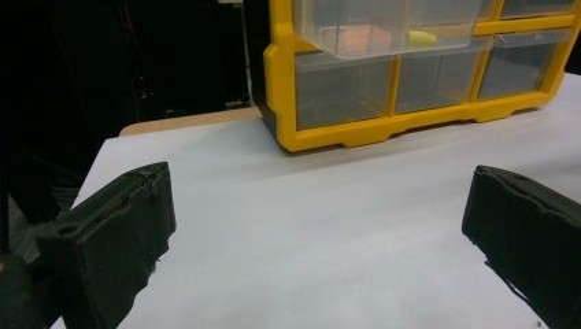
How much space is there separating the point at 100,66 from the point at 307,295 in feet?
4.237

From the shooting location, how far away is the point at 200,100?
1735 millimetres

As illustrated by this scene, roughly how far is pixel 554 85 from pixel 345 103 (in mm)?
306

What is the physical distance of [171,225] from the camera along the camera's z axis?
8.5cm

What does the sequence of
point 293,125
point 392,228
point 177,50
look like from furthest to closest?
point 177,50, point 293,125, point 392,228

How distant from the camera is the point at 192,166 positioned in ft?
1.047

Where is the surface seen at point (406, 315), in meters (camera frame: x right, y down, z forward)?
(0.067, 0.087, 0.170)

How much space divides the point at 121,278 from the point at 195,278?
0.142m

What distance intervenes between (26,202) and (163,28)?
1.039 metres

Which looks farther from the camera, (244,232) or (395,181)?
(395,181)

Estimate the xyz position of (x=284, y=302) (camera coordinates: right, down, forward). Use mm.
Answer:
(-4, 83, 180)

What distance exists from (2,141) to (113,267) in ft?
4.533

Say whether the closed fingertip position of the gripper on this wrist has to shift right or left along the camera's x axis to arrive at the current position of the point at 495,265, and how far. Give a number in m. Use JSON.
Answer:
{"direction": "right", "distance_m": 0.039}

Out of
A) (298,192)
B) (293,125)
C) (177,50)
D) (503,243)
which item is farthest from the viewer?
(177,50)

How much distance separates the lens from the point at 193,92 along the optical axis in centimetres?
171.9

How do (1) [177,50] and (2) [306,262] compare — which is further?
(1) [177,50]

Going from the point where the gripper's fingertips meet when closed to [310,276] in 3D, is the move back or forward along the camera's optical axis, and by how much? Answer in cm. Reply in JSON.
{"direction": "forward", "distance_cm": 8.2}

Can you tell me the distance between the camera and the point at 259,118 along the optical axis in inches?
16.68

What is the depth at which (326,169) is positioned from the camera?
1.000 feet

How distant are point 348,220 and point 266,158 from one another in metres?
0.126

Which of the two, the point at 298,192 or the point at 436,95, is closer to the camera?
the point at 298,192

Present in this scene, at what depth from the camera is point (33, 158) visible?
113.1 cm

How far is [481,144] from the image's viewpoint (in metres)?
0.338

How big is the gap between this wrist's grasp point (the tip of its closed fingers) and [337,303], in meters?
0.101

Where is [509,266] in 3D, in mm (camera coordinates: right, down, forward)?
(49, 23, 66)

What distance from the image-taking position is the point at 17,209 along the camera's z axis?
127.0cm

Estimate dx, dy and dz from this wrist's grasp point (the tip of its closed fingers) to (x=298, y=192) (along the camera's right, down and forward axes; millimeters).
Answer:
(-3, 18, 160)
